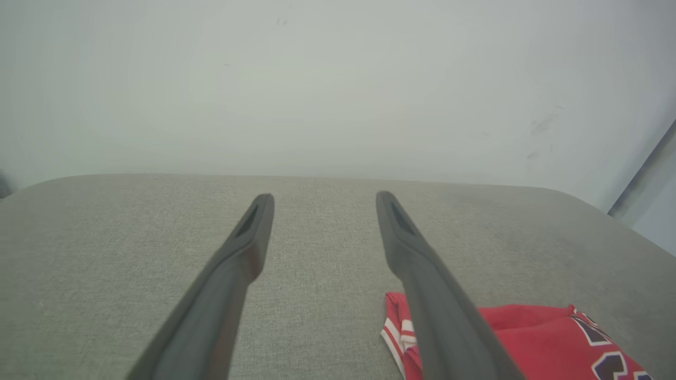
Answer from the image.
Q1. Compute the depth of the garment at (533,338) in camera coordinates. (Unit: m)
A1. around 0.202 m

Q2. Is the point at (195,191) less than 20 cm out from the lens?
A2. no

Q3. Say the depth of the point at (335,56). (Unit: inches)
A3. around 21.8 in

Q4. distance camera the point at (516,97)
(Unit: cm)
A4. around 67.0 cm

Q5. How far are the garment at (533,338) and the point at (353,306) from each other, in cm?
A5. around 15.2 cm

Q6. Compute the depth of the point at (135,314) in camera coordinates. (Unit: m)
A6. around 0.214 m

